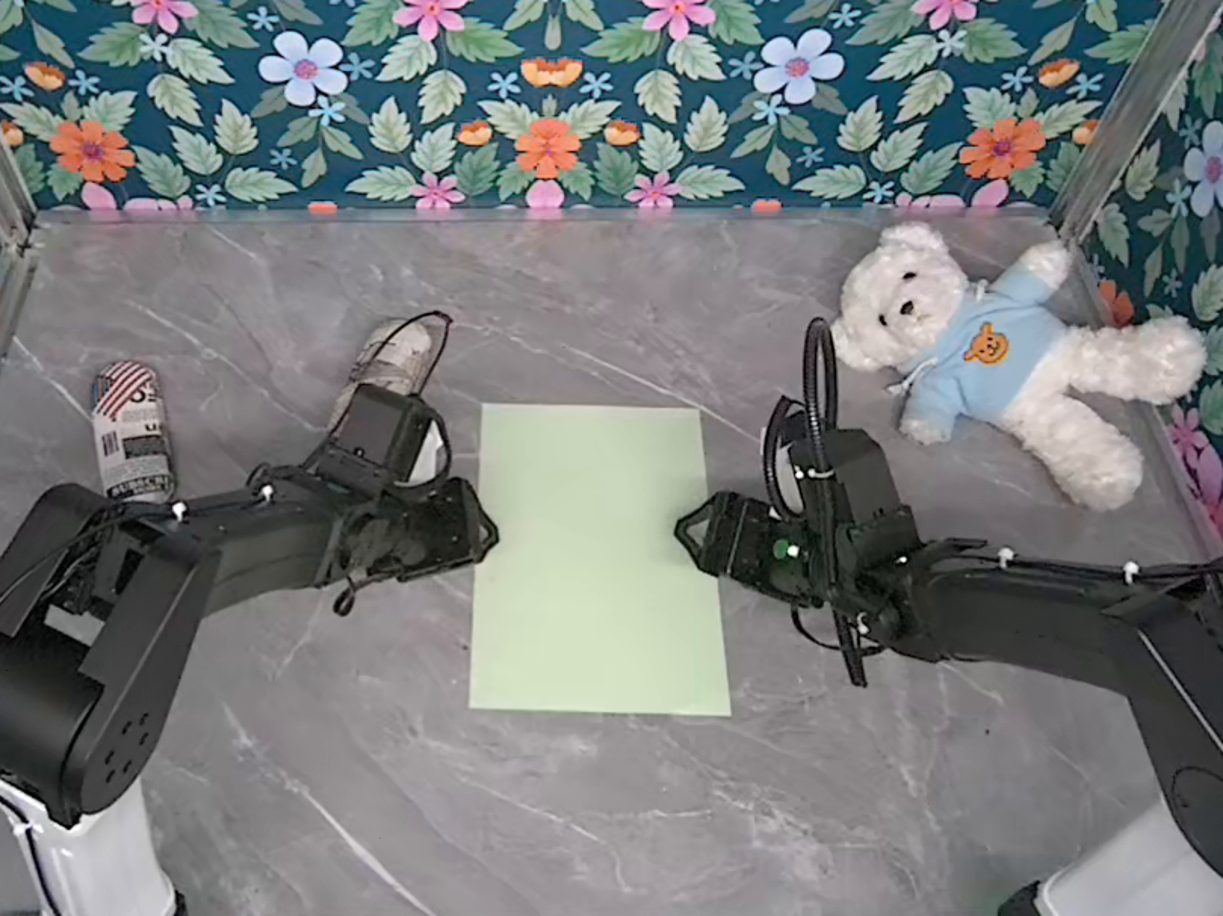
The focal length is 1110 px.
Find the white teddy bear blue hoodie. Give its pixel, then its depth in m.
(957, 343), 1.025 m
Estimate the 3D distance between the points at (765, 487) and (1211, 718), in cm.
36.4
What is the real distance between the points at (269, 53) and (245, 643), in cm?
56.5
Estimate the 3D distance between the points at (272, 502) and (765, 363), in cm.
61.5
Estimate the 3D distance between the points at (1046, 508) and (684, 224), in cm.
46.5
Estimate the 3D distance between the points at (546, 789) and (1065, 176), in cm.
87.4
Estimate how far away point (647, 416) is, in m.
1.07
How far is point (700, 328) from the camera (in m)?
1.14
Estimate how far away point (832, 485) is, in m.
0.76
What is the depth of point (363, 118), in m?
1.17
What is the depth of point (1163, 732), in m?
0.49
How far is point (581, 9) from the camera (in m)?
1.07
